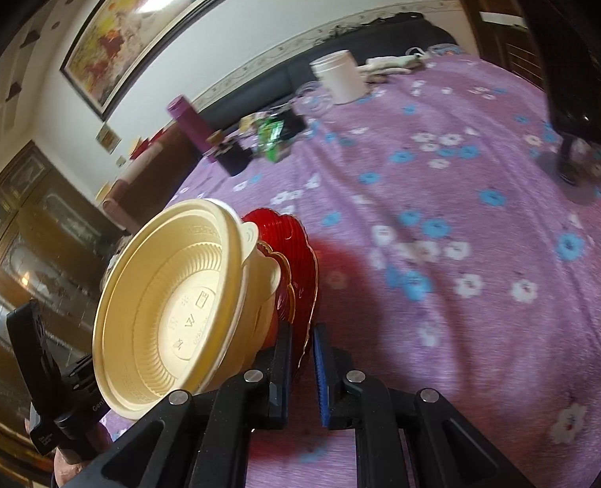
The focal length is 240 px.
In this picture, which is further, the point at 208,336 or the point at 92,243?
the point at 92,243

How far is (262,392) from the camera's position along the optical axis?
0.07m

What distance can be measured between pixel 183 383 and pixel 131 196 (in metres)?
1.53

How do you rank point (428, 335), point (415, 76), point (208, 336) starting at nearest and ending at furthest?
point (208, 336) → point (428, 335) → point (415, 76)

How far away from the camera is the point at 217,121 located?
1508 millimetres

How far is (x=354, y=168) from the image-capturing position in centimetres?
27.3

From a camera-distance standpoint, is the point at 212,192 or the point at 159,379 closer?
the point at 159,379

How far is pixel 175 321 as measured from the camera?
6.26 inches

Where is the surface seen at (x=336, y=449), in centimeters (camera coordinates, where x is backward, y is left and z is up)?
(-10.5, -2.3, -12.2)

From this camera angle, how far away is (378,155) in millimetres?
269

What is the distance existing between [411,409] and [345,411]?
0.02m

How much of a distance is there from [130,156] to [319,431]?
188.0 centimetres

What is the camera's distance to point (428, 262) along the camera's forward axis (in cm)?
16.0

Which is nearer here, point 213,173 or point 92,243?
point 213,173

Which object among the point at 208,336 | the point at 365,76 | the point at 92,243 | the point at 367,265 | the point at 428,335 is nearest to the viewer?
the point at 208,336

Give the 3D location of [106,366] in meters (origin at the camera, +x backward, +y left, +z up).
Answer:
(-0.113, 0.137, -0.082)

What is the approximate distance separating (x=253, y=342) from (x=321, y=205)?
187 mm

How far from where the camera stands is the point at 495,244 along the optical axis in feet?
0.45

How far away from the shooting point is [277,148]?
15.09 inches

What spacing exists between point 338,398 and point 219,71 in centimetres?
199.9

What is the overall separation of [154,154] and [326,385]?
179.5 cm

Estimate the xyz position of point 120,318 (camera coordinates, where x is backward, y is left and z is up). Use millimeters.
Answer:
(-149, 145, -56)

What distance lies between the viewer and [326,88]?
0.43m
